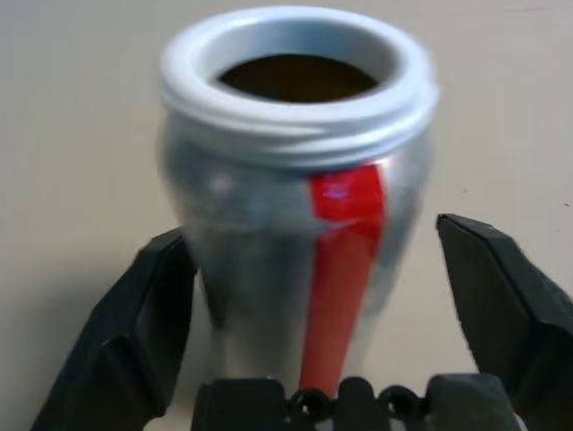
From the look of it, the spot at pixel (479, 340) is 9.2 centimetres from the camera.
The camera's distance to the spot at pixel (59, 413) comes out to 6.1 centimetres.
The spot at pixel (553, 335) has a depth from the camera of 7.1 centimetres.
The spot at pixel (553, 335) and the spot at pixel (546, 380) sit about 0.9 centimetres from each other.
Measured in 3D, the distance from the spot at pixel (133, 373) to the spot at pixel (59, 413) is 1.8 centimetres.
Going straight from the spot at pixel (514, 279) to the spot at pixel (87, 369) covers 8.2 centimetres.
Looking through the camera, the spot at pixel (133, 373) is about 7.8 centimetres away.
